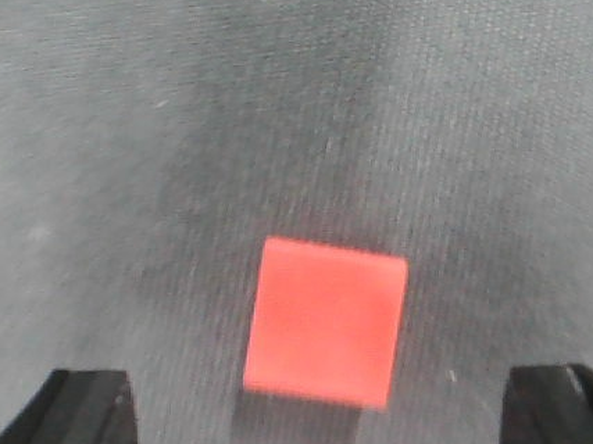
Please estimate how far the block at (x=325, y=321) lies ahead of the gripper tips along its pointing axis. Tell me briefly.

Along the tool axis, the block at (x=325, y=321) sits beyond the tool tip by 4.1 cm.

